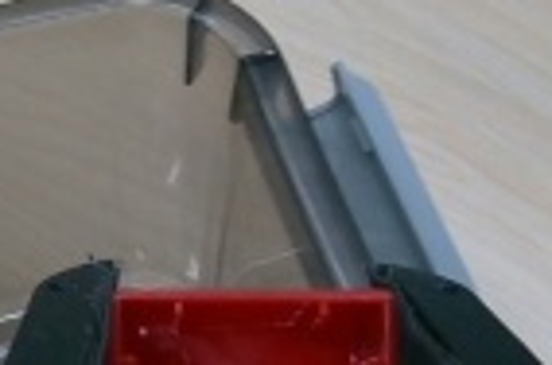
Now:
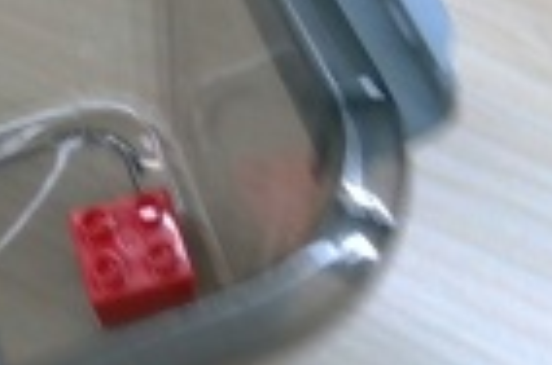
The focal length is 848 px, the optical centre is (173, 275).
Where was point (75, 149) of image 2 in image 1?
hidden
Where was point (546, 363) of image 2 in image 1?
out of view
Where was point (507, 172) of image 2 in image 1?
out of view
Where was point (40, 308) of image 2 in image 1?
out of view
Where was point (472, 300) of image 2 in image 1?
out of view
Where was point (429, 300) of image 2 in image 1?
out of view
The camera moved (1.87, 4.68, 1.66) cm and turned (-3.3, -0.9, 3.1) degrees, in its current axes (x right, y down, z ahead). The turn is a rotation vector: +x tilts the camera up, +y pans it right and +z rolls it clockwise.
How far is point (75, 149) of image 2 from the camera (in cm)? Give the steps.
Match in image 1: hidden, so can't triangulate
Depth ≈ 29.2 cm
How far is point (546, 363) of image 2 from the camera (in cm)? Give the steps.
Match in image 1: out of view, so can't triangulate
Depth ≈ 25.2 cm
